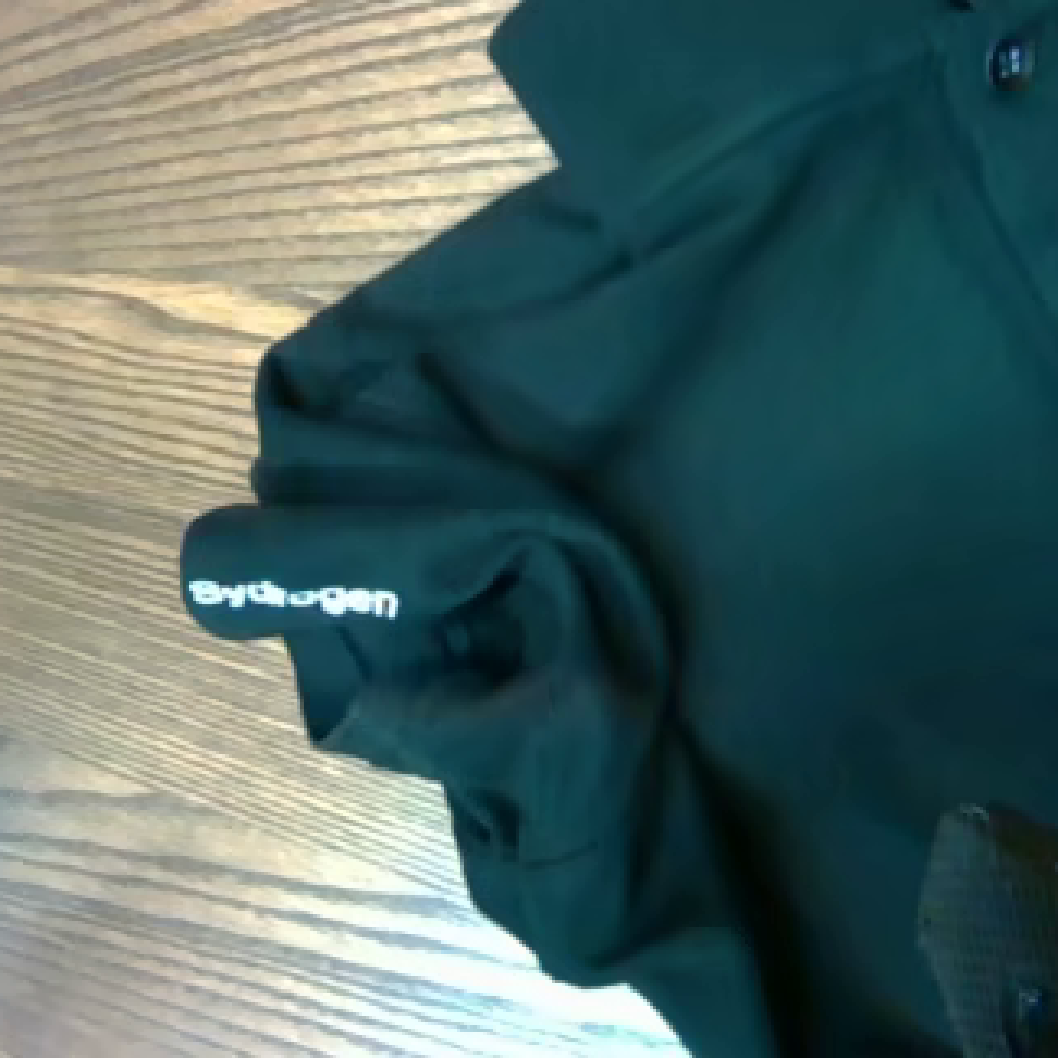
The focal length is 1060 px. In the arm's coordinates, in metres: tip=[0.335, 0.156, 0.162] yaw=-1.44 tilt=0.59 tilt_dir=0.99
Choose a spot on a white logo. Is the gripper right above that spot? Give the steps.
White logo: at (370, 602)
Going straight down, the gripper lands at: (769, 579)
Error right in the picture ≈ -0.082 m
Error up in the picture ≈ -0.005 m
Picture right, in the arm's axes = (cos(yaw), sin(yaw)) = (cos(-1.44), sin(-1.44)) = (0.130, -0.991)
Picture up, in the arm's axes = (-sin(yaw), cos(yaw)) = (0.991, 0.130)
Move = error right × picture right + error up × picture up = -0.082 × (0.130, -0.991) + (-0.005) × (0.991, 0.130) = (-0.016, 0.081) m
New position = tip + move = (0.335, 0.156) + (-0.016, 0.081) = (0.319, 0.237) m
Length of the move = √((-0.016)² + 0.081²) = 0.083 m
Lined up (within 0.02 m)? 0.083 ≥ 0.02, so no
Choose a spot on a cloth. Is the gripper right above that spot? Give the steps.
Cloth: at (866, 481)
Going straight down, the gripper lands at: (769, 579)
Error right in the picture ≈ 0.021 m
Error up in the picture ≈ 0.023 m
Picture right, in the arm's axes = (cos(yaw), sin(yaw)) = (cos(-1.44), sin(-1.44)) = (0.130, -0.991)
Picture up, in the arm's axes = (-sin(yaw), cos(yaw)) = (0.991, 0.130)
Move = error right × picture right + error up × picture up = 0.021 × (0.130, -0.991) + 0.023 × (0.991, 0.130) = (0.026, -0.018) m
New position = tip + move = (0.335, 0.156) + (0.026, -0.018) = (0.361, 0.138) m
Length of the move = √(0.026² + (-0.018)²) = 0.032 m
Lined up (within 0.02 m)? 0.032 ≥ 0.02, so no
